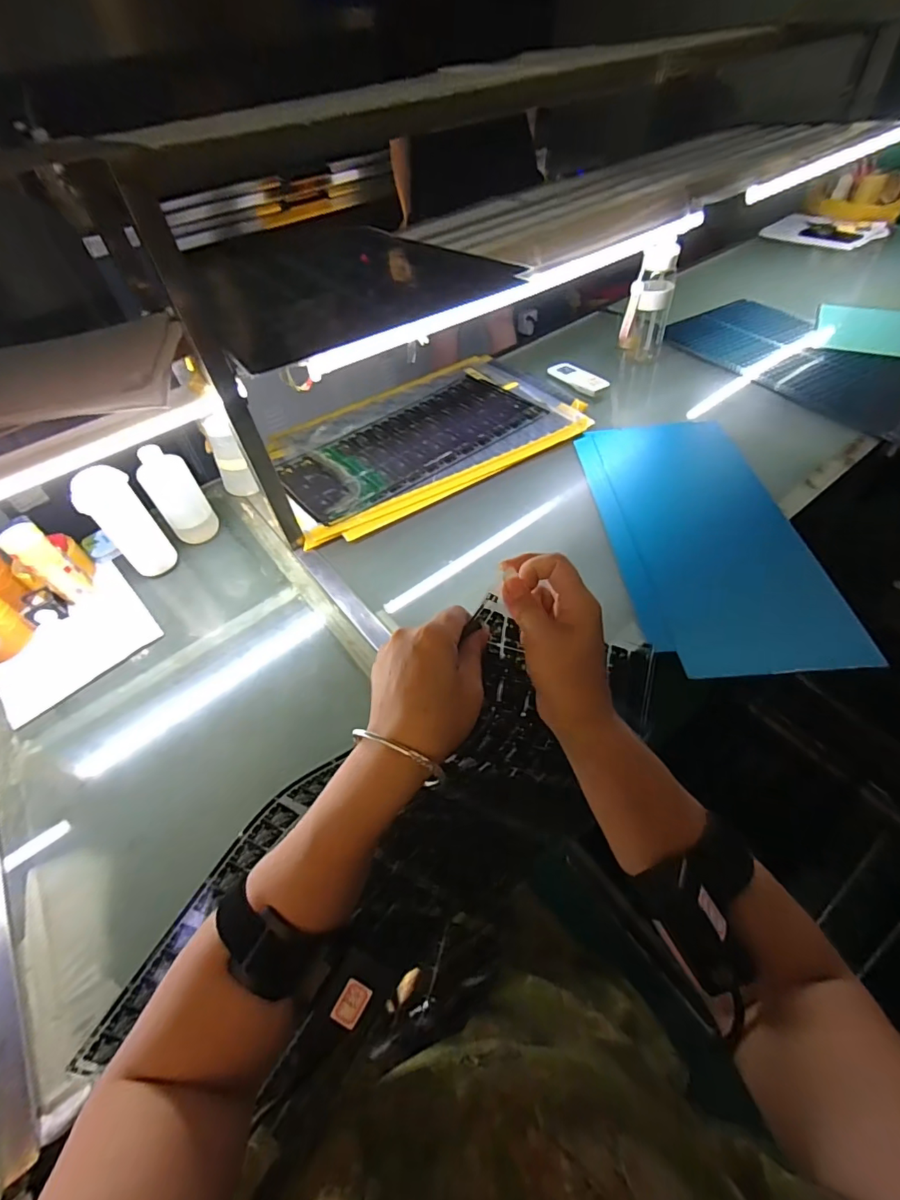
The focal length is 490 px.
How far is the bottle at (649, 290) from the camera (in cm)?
108.2
